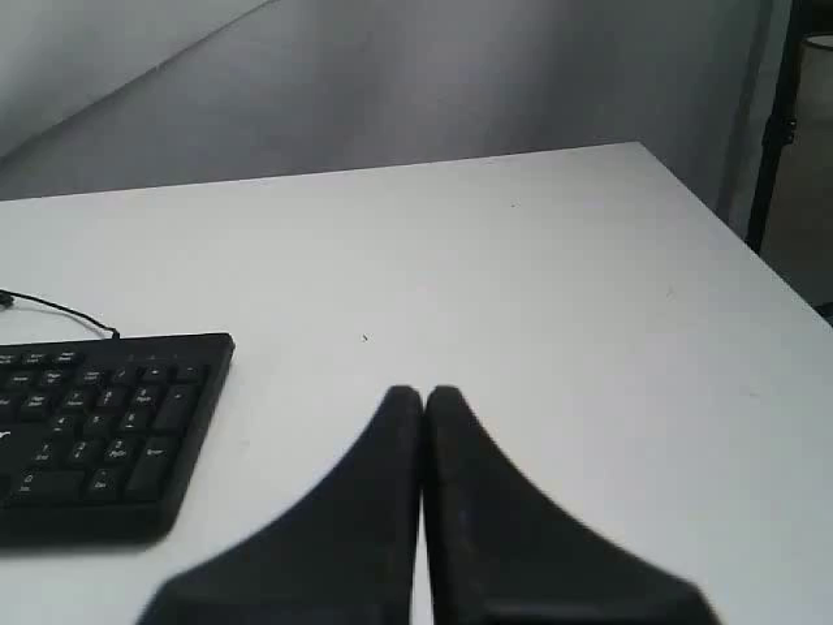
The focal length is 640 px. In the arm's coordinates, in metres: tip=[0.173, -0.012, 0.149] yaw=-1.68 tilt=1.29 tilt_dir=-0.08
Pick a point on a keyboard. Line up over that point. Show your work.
Keyboard: pixel (106, 417)
Where the gripper would land: below the image
Offset right in the image ≈ -0.179 m
Offset up in the image ≈ 0.163 m
Image right, in the arm's axes = (cos(yaw), sin(yaw)) = (cos(-1.68), sin(-1.68)) = (-0.109, -0.994)
Image up, in the arm's axes = (-sin(yaw), cos(yaw)) = (0.994, -0.109)
Move = offset right * image right + offset up * image up = -0.179 * (-0.109, -0.994) + 0.163 * (0.994, -0.109) = (0.182, 0.160) m
Goal = tip + move = (0.173, -0.012) + (0.182, 0.160) = (0.355, 0.148) m
Length of the move = sqrt(0.182^2 + 0.160^2) = 0.242 m
Lined up to begin with (within 0.02 m)? 0.242 >= 0.02, so no
